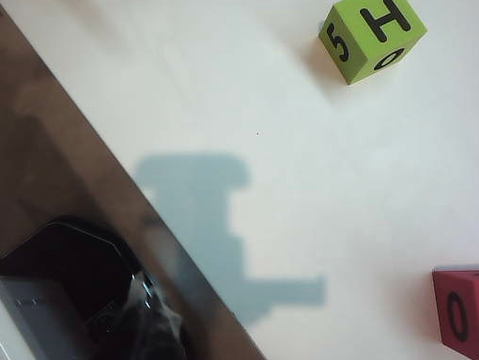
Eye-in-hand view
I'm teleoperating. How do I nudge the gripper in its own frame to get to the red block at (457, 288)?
Right by 7.4 in, down by 6.1 in, forward by 5.2 in.
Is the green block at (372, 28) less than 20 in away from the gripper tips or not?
Yes.
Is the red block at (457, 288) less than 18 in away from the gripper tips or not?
Yes.
